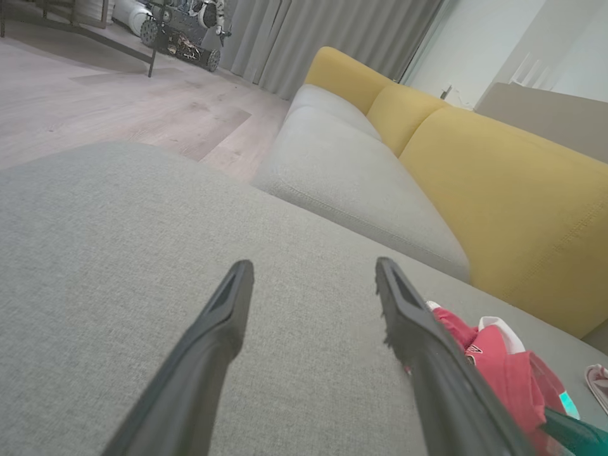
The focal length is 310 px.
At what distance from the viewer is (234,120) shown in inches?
80.50

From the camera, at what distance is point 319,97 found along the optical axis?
209.4 centimetres

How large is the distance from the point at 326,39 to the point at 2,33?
2.759 metres

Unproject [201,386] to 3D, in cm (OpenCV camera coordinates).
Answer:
(-2.1, 3.3, 6.2)

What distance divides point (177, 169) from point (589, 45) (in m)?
2.111

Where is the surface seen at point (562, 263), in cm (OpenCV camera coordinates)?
(55.9, 7.7, 63.9)

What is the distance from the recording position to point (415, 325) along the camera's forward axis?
7.5cm

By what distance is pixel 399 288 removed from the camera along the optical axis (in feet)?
0.298

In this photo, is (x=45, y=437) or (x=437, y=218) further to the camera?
(x=437, y=218)

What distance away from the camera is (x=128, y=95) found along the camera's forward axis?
1588mm

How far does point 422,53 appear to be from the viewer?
3.134m

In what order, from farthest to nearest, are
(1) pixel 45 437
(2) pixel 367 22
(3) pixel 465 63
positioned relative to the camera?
(2) pixel 367 22 → (3) pixel 465 63 → (1) pixel 45 437

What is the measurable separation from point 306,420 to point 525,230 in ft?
2.398

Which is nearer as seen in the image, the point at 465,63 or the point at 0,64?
the point at 0,64

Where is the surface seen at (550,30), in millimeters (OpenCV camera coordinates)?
(1291, -1038, 1564)

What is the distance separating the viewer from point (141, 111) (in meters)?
1.493

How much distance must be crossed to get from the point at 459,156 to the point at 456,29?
207.2cm

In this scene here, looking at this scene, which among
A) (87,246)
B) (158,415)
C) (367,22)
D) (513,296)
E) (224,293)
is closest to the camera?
(158,415)

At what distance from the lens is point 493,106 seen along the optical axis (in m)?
1.614

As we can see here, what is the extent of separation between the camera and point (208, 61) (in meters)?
3.036

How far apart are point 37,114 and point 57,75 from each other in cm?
50.0

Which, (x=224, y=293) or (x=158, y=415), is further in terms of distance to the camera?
(x=224, y=293)

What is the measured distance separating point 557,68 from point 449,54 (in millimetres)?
974
